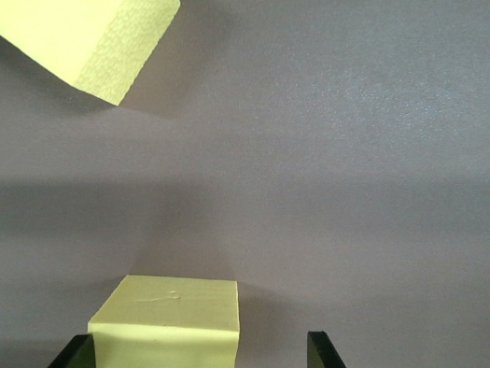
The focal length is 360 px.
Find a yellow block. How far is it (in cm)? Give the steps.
Location: (165, 332)
Endpoints: (95, 353), (235, 353)
Apparent size = 235 − 95 = 140 px
True size ≈ 5.7 cm
Distance = focal length × true size / apparent size = 360 × 5.7 / 140 = 14.7 cm
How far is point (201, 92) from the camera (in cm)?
18.7
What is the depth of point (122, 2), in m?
0.126
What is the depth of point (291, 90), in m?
0.186
